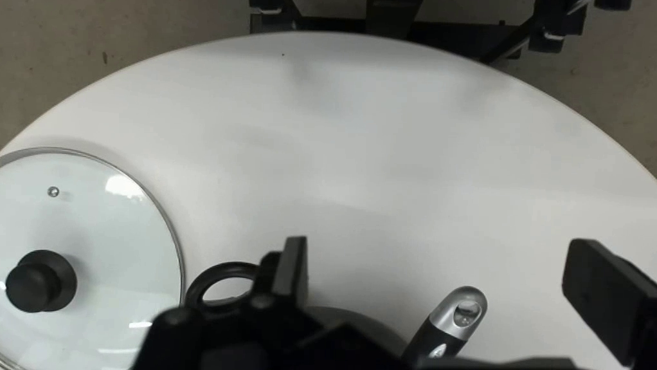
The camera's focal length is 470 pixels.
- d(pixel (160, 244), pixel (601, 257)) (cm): 43
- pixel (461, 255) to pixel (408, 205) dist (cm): 7
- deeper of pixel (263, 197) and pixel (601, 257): pixel (263, 197)
